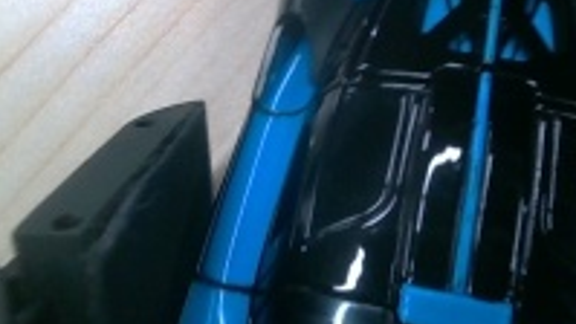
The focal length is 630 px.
For point (4, 256) and the car seen at (476, 111), whose distance to the camera is larger?
Options: the car seen at (476, 111) | point (4, 256)
=> point (4, 256)
For point (299, 7) and point (99, 30), whose distance to the camera is larger?
Options: point (99, 30) | point (299, 7)
=> point (99, 30)
Point (450, 284) is how far from the car seen at (476, 111)? Give it in inches.
=> 0.8 in.
What's the range from the camera to point (525, 44)?
Options: 1.7 in | 1.0 in | 2.9 in | 0.6 in
=> 2.9 in
What's the depth to point (259, 244)?
Options: 3.1 in | 4.8 in | 7.4 in | 2.0 in
=> 3.1 in
If I'm looking through this camera, how far away is point (450, 284)?
Options: 2.8 in | 1.6 in | 0.9 in
=> 2.8 in
